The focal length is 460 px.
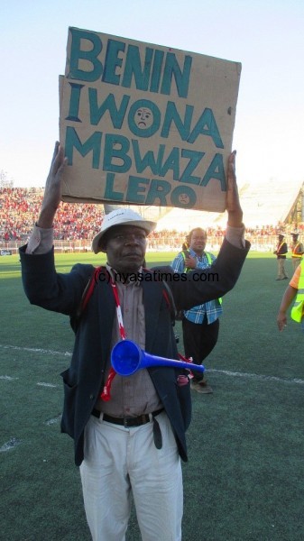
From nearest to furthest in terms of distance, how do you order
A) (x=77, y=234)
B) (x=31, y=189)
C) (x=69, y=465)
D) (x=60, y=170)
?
(x=60, y=170) → (x=69, y=465) → (x=77, y=234) → (x=31, y=189)

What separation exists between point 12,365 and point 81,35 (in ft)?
17.4

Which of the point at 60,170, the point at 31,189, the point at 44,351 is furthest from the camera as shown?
the point at 31,189

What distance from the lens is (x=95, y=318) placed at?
2.24 m

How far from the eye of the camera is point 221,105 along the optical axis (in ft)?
7.62

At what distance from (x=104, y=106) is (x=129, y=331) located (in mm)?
1101

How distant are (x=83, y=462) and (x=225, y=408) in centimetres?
289

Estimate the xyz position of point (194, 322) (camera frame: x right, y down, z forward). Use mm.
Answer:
(511, 625, 5531)

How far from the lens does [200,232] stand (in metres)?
5.69

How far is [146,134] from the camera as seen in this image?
2.29 m

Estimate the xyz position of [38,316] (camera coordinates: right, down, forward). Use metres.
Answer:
(-2.61, 1.05, 10.56)

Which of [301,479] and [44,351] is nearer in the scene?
[301,479]

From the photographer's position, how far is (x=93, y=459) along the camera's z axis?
7.20ft

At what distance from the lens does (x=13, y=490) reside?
344cm

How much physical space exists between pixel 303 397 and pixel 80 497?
2912mm

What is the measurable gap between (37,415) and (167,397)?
3023 millimetres

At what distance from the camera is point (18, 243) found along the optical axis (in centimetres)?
4128

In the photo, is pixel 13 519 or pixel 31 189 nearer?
pixel 13 519

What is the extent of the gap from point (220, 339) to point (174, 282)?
5.85 m

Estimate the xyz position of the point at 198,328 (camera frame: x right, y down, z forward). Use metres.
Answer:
(0.57, 0.71, 5.60)

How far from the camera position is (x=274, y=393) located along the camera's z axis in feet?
17.5

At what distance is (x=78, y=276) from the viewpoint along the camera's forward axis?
2.28 metres

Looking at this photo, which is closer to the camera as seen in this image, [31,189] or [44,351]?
[44,351]
